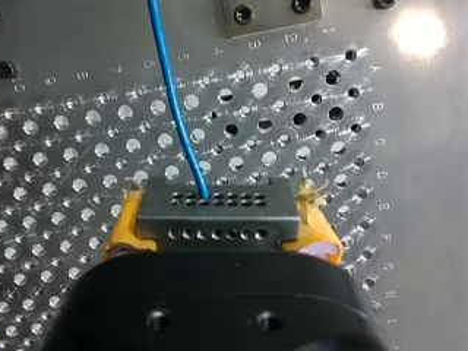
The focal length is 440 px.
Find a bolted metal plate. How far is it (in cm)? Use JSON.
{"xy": [272, 15], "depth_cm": 25.4}
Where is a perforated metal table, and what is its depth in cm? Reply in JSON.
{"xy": [18, 182], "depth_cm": 28.6}
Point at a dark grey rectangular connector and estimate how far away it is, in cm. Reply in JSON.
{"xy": [215, 209], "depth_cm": 11.8}
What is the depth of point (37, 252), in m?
0.304
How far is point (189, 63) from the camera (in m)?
0.264
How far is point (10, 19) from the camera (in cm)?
25.9
